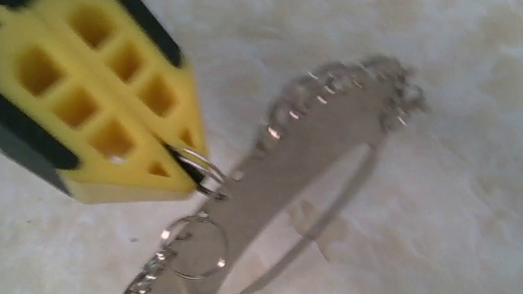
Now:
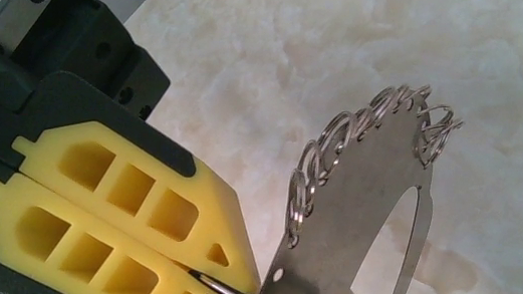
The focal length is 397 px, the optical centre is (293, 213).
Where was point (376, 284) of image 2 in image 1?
[266, 239]
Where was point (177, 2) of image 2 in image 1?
out of view
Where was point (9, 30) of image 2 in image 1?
out of view
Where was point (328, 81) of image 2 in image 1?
[221, 67]
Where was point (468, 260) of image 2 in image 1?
[342, 217]
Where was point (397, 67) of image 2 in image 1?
[283, 64]
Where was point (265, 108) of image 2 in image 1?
hidden
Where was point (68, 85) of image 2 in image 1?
out of view
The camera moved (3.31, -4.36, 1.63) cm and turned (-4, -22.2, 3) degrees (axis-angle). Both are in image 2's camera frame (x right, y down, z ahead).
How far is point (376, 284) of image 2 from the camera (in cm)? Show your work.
Match in image 1: (266, 239)
Lens distortion: small
Corrected for the turn = (266, 239) rotated by (4, 22.2, -3) degrees = (425, 209)
Shift in y = 209 - 284 = -75 px
Pixels from centre = 209 - 213 = -4 px
Depth = (focal length * move down - pixels from centre * move ahead) / shift = (397 * (-4.36) - (-4) * 1.63) / (-75) = (-1730.92 - (-6.52)) / (-75) = -1724.4 / (-75) = 23.0 cm
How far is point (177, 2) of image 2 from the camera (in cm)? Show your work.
Match in image 1: out of view, so can't triangulate
Depth ≈ 47.4 cm
